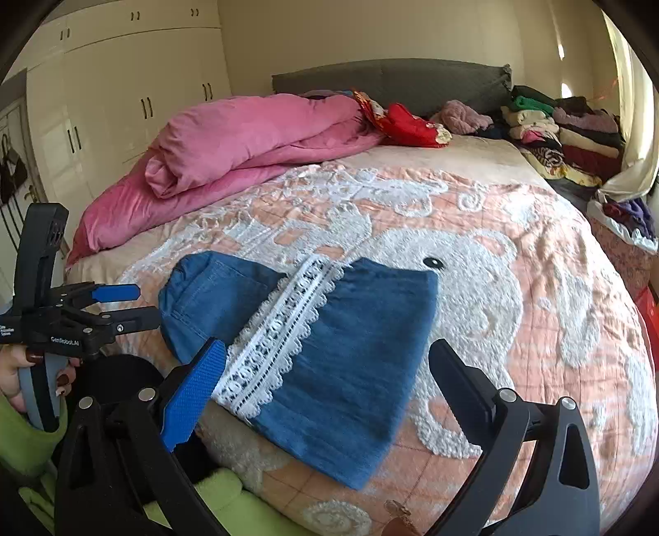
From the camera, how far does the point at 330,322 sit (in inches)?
10.08

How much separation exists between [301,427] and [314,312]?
0.393ft

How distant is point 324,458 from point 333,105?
3.667 ft

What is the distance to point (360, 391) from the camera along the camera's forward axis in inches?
7.97

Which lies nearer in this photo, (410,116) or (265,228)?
(265,228)

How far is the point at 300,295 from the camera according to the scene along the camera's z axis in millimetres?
274

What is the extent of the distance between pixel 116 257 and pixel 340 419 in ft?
2.153

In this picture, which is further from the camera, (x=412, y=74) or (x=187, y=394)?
(x=412, y=74)

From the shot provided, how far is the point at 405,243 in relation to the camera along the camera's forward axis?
37.5cm

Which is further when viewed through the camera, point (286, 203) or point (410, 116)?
point (410, 116)

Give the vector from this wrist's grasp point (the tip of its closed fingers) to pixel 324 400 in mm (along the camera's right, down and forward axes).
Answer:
(-4, 78, 74)

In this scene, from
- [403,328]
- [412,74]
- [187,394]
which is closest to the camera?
[187,394]

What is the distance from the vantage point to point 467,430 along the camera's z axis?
0.218 ft

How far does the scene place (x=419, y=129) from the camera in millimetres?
925

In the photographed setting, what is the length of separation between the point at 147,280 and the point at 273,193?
35.3 cm

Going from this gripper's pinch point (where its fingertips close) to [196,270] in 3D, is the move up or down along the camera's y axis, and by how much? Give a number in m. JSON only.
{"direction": "up", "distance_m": 0.037}

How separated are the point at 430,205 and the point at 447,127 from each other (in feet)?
4.399

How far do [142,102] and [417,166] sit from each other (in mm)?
2412

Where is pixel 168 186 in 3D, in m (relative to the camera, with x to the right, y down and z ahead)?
(-0.426, -0.224, 0.553)

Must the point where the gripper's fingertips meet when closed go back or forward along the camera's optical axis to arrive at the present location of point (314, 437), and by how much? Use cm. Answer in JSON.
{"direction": "forward", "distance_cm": 5.0}

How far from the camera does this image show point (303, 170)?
0.748m

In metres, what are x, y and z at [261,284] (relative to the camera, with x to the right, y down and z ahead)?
(-0.083, 0.017, 0.313)

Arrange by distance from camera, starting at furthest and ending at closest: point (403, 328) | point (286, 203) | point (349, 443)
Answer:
1. point (286, 203)
2. point (403, 328)
3. point (349, 443)

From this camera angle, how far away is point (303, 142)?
0.807 meters

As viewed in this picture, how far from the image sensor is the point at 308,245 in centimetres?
40.3

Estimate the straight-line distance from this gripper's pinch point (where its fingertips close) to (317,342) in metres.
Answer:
0.119

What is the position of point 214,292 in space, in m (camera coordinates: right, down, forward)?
(-0.146, 0.027, 0.303)
